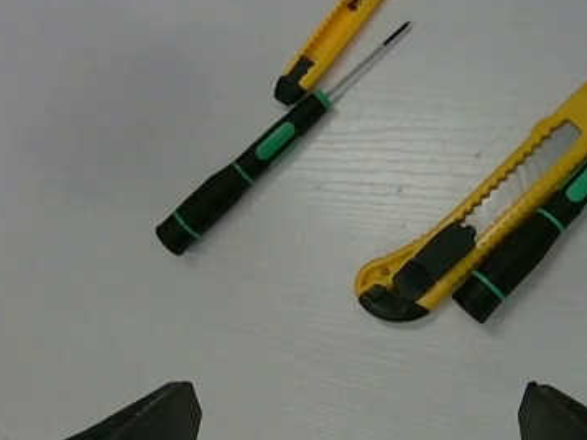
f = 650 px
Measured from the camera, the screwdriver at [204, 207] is 11 in away.
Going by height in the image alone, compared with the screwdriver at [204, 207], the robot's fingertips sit lower.
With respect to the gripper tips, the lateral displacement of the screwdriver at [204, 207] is 3 in left.
